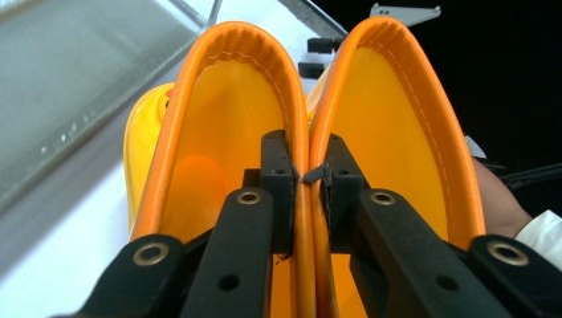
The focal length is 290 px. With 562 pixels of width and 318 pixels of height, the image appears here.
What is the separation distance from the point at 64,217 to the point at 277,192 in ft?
0.971

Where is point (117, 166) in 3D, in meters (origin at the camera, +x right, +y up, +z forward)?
(-0.181, -0.008, 0.317)

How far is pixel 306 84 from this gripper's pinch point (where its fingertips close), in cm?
38.5

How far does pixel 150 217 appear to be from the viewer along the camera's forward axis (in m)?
0.081

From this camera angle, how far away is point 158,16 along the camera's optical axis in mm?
392

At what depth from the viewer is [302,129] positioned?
0.340 ft

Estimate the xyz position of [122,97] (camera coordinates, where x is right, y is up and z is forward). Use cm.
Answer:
(-18.6, 7.3, 33.7)

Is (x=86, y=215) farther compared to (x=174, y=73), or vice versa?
(x=174, y=73)

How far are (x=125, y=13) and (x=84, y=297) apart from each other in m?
0.338

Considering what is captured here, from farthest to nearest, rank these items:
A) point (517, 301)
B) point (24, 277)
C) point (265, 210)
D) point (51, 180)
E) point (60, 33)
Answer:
point (60, 33)
point (51, 180)
point (24, 277)
point (265, 210)
point (517, 301)

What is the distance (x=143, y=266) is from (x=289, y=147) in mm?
62

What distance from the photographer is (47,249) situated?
27.0 centimetres

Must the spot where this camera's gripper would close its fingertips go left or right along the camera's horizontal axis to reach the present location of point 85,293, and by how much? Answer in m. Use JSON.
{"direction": "left", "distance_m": 0.191}

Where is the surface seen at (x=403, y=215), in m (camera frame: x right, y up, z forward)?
(0.030, -0.014, 0.070)

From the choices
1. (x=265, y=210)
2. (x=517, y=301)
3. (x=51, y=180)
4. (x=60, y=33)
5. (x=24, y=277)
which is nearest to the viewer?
(x=517, y=301)

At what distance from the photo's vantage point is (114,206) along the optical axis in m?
0.304

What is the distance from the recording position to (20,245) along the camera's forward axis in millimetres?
263

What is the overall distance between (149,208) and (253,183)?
32 mm

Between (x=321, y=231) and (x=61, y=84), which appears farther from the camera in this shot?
(x=61, y=84)

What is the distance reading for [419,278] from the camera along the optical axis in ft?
0.167

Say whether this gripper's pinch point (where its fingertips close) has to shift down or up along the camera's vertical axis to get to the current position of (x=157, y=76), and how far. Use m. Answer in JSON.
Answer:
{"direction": "up", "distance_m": 0.101}

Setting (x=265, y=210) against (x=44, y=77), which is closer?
(x=265, y=210)

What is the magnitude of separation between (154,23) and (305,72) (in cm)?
21.8

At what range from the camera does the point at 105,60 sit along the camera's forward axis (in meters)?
0.344

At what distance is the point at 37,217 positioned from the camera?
0.274 metres

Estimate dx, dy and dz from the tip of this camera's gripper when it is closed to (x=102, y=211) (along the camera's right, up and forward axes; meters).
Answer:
(-0.191, -0.059, 0.190)

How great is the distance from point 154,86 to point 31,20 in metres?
0.144
